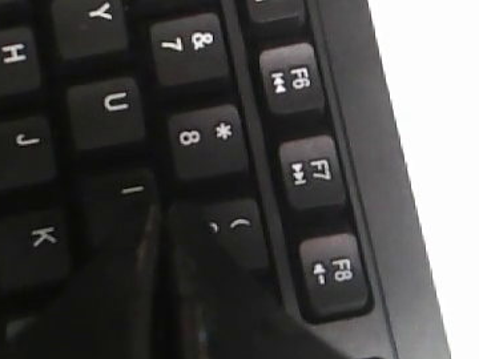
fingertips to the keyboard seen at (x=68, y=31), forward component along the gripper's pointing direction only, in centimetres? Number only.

2.9

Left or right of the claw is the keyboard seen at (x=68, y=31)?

left

